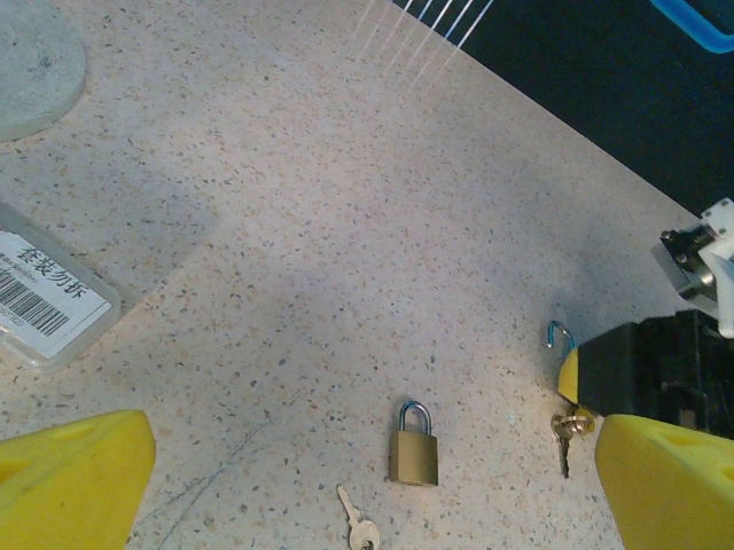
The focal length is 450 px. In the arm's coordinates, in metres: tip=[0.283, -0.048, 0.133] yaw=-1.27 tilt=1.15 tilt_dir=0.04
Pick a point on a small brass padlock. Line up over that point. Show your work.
Small brass padlock: at (415, 448)
Where the gripper would land: (225, 505)
Offset right in the image ≈ 0.088 m
Offset up in the image ≈ 0.030 m
Image right, in the arm's axes = (cos(yaw), sin(yaw)) = (cos(-1.27), sin(-1.27)) = (0.296, -0.955)
Image up, in the arm's axes = (-sin(yaw), cos(yaw)) = (0.955, 0.296)
Move = offset right · image right + offset up · image up = 0.088 · (0.296, -0.955) + 0.030 · (0.955, 0.296) = (0.055, -0.075) m
Goal = tip + move = (0.283, -0.048) + (0.055, -0.075) = (0.338, -0.123) m
Distance to move = √(0.055² + (-0.075)²) = 0.093 m
Lined up before moving (within 0.02 m)? 0.093 ≥ 0.02, so no
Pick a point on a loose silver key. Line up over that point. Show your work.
Loose silver key: at (358, 528)
Where the gripper would land: (225, 505)
Offset right in the image ≈ 0.061 m
Offset up in the image ≈ -0.005 m
Image right, in the arm's axes = (cos(yaw), sin(yaw)) = (cos(-1.27), sin(-1.27)) = (0.296, -0.955)
Image up, in the arm's axes = (-sin(yaw), cos(yaw)) = (0.955, 0.296)
Move = offset right · image right + offset up · image up = 0.061 · (0.296, -0.955) + (-0.005) · (0.955, 0.296) = (0.013, -0.060) m
Goal = tip + move = (0.283, -0.048) + (0.013, -0.060) = (0.296, -0.108) m
Distance to move = √(0.013² + (-0.060)²) = 0.061 m
Lined up before moving (within 0.02 m)? 0.061 ≥ 0.02, so no
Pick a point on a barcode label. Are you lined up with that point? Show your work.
Barcode label: at (44, 305)
Where the gripper would land: (225, 505)
Offset right in the image ≈ -0.087 m
Offset up in the image ≈ 0.060 m
Image right, in the arm's axes = (cos(yaw), sin(yaw)) = (cos(-1.27), sin(-1.27)) = (0.296, -0.955)
Image up, in the arm's axes = (-sin(yaw), cos(yaw)) = (0.955, 0.296)
Move = offset right · image right + offset up · image up = -0.087 · (0.296, -0.955) + 0.060 · (0.955, 0.296) = (0.032, 0.101) m
Goal = tip + move = (0.283, -0.048) + (0.032, 0.101) = (0.315, 0.053) m
Distance to move = √(0.032² + 0.101²) = 0.106 m
Lined up (within 0.02 m)? 0.106 ≥ 0.02, so no
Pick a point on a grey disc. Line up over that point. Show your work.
Grey disc: at (29, 52)
Where the gripper would land: (225, 505)
Offset right in the image ≈ -0.147 m
Offset up in the image ≈ 0.203 m
Image right, in the arm's axes = (cos(yaw), sin(yaw)) = (cos(-1.27), sin(-1.27)) = (0.296, -0.955)
Image up, in the arm's axes = (-sin(yaw), cos(yaw)) = (0.955, 0.296)
Move = offset right · image right + offset up · image up = -0.147 · (0.296, -0.955) + 0.203 · (0.955, 0.296) = (0.150, 0.200) m
Goal = tip + move = (0.283, -0.048) + (0.150, 0.200) = (0.433, 0.152) m
Distance to move = √(0.150² + 0.200²) = 0.250 m
Lined up before moving (within 0.02 m)? 0.250 ≥ 0.02, so no
